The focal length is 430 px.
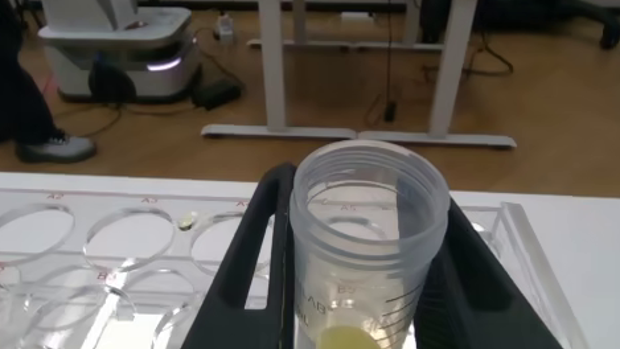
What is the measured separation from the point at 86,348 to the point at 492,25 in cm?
292.3

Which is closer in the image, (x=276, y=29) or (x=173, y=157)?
(x=276, y=29)

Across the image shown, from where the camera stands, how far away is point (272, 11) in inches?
54.41

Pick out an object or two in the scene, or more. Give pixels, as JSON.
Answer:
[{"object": "yellow-pigment test tube", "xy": [368, 261]}]

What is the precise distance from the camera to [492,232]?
149 millimetres

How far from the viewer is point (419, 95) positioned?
6.376 ft

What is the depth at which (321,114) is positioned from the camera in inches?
71.56

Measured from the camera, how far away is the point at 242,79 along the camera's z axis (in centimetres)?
209.6

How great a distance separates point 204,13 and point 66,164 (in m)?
1.771

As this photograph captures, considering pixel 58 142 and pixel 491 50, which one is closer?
pixel 58 142

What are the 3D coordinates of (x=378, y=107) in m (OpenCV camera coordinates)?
(0.297, -0.286, 1.867)

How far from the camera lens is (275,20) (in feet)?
4.577

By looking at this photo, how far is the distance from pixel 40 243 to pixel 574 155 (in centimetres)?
174.3

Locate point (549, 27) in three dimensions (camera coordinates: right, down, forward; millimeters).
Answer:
(1480, -909, 2669)

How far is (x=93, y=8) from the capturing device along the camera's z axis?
5.719 feet

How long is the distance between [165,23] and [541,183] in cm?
161.0

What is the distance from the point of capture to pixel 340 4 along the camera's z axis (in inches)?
120.66

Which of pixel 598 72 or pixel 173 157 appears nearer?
pixel 173 157
